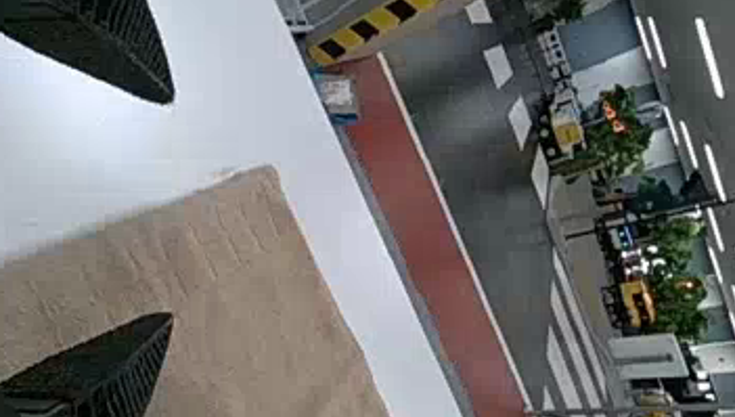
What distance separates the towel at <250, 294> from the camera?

Roughly 14.5 in

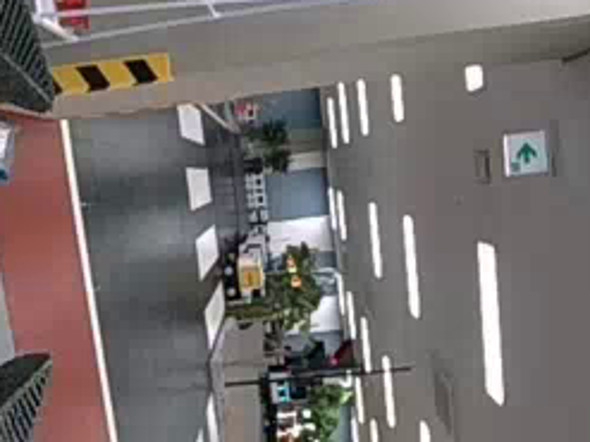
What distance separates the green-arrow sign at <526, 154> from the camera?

Roughly 116.6 in

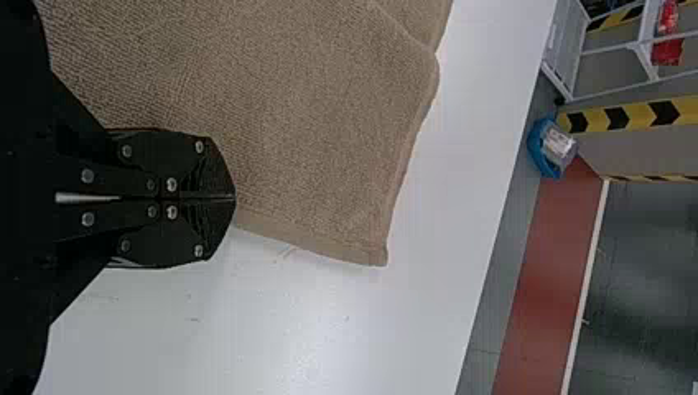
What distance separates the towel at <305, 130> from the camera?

Roughly 9.2 in

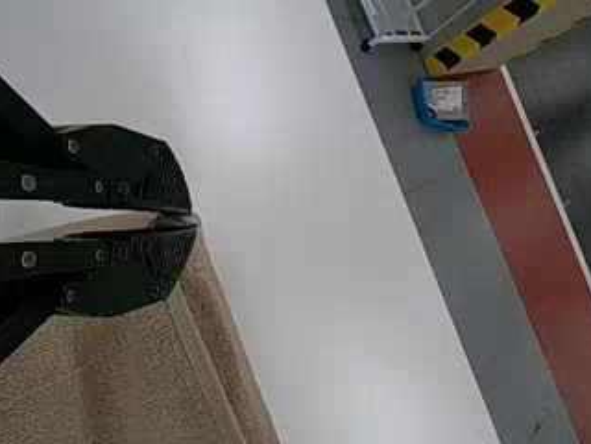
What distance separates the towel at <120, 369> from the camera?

Roughly 8.8 in

